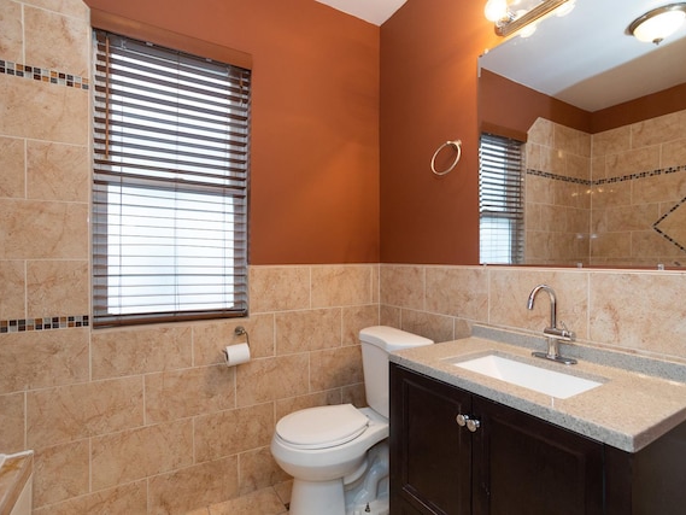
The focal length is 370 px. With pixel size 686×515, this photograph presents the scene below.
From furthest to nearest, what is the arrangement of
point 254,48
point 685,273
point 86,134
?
1. point 254,48
2. point 86,134
3. point 685,273

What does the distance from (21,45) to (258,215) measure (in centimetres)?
117

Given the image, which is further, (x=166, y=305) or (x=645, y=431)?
(x=166, y=305)

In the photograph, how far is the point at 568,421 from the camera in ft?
2.79

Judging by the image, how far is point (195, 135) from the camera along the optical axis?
1889mm

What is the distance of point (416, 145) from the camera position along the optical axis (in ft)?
6.90

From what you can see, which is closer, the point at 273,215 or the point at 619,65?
the point at 619,65

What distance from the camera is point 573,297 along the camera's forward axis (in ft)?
4.42

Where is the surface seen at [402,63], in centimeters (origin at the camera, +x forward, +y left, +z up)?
(222, -36, 118)

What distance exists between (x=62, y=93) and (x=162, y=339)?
45.7 inches

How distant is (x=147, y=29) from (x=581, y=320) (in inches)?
88.3

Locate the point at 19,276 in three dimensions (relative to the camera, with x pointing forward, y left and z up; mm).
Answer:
(1537, 1326, -79)

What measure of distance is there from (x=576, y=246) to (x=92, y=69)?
7.13 feet

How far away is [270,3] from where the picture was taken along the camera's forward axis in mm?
2040

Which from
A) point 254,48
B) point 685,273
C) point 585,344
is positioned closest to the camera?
point 685,273

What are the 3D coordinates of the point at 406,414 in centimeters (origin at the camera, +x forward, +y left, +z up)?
(135, -24, -58)

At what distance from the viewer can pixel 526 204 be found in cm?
156

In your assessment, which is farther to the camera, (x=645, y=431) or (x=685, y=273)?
(x=685, y=273)

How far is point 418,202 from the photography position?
82.8 inches

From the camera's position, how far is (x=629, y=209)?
122 centimetres

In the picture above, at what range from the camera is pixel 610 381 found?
3.62ft

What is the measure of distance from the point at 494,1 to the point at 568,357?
4.89ft

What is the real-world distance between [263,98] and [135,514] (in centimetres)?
216
